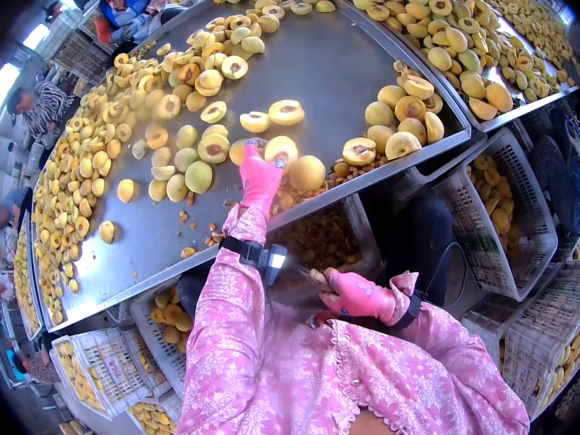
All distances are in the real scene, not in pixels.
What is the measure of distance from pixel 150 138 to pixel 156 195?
177 mm

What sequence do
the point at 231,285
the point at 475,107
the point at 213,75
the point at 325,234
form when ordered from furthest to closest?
1. the point at 325,234
2. the point at 213,75
3. the point at 475,107
4. the point at 231,285

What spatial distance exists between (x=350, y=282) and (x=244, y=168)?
0.255 meters

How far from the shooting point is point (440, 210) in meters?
0.335

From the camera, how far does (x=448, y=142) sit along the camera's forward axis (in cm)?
34.0

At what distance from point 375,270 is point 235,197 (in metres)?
0.360

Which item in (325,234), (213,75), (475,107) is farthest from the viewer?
(325,234)

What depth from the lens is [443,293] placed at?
1.179ft

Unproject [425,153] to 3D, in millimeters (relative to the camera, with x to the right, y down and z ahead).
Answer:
(252, -121, 349)

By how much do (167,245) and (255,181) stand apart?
31.7cm

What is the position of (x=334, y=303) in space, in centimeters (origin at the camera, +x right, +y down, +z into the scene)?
(7.1, 13.7, 33.3)

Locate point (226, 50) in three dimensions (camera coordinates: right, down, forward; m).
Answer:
(-0.202, -0.518, 0.530)

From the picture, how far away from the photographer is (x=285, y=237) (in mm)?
758

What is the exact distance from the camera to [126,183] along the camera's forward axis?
0.543 m

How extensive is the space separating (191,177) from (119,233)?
0.368 meters

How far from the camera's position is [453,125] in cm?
36.8

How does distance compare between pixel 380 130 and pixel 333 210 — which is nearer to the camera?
pixel 380 130

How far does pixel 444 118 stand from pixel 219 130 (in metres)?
0.538

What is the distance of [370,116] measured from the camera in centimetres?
41.0

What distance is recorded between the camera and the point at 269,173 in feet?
1.159

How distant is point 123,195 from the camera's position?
0.538 m

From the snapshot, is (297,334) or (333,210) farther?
(333,210)

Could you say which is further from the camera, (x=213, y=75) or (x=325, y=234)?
(x=325, y=234)
